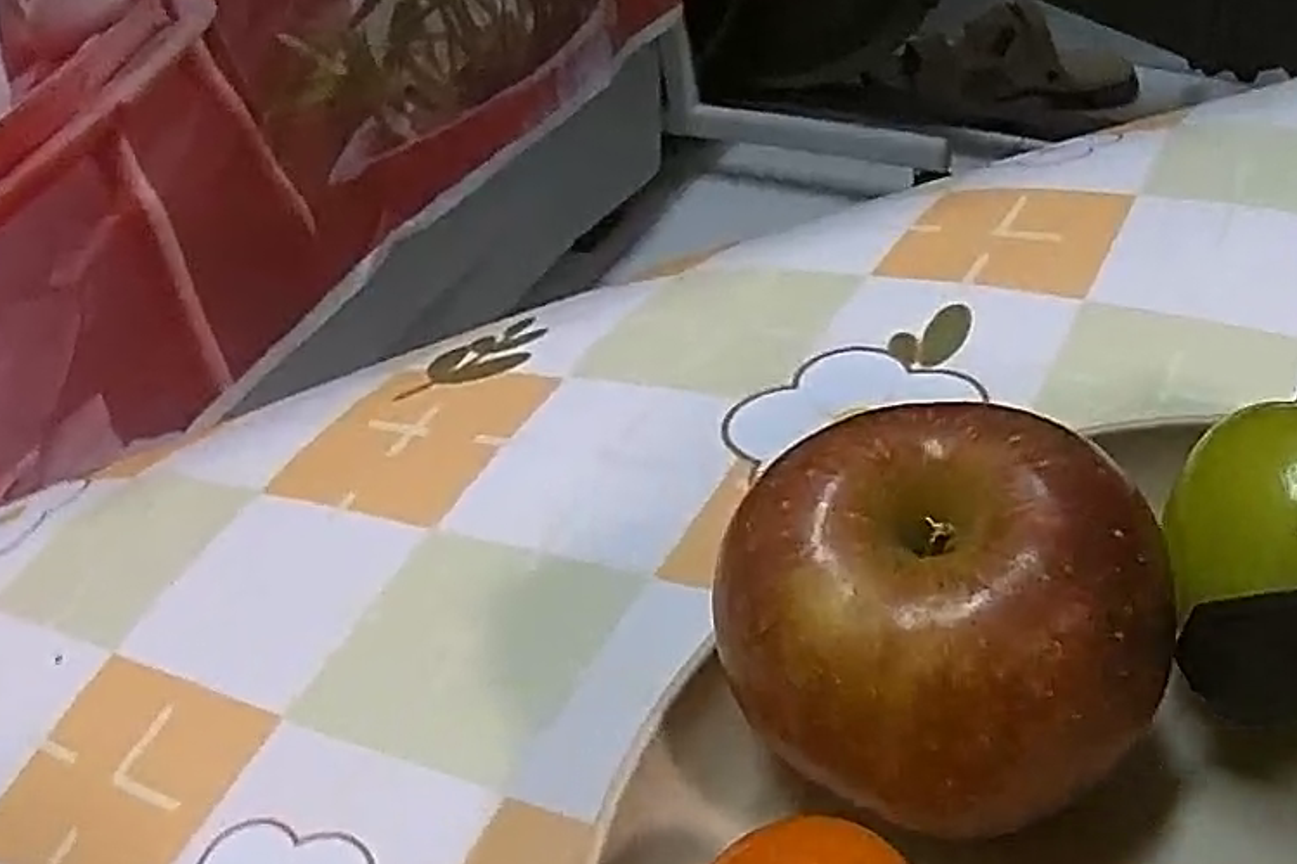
Please work out how wide the red apple near (942, 584) is. (Unit: cm) Just the number.
=> 6.4
Estimate the camera's range to the red apple near (942, 584). (Unit: cm) Just the number.
=> 16.8
Any idea how far the green apple near (1289, 490) is from the red apple near (942, 584)? (Unit: cm) Just the number.
=> 6.0
